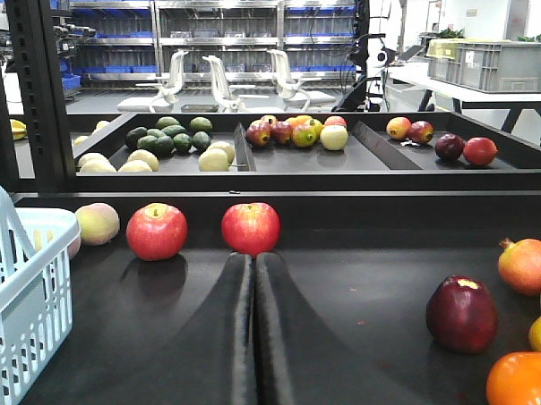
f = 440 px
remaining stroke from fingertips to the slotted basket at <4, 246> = 0.261 metres
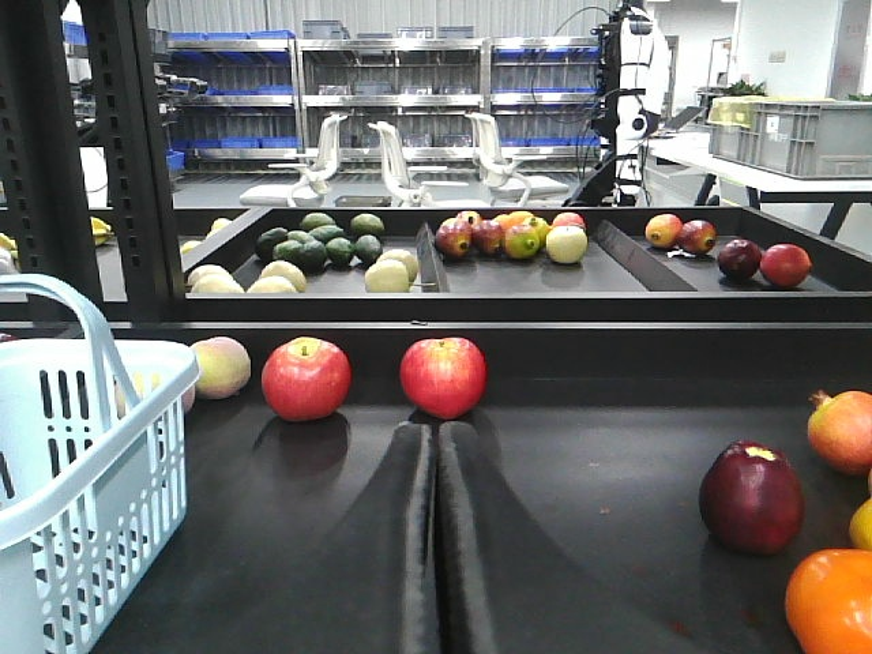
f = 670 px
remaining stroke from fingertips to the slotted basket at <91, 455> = 0.248 metres
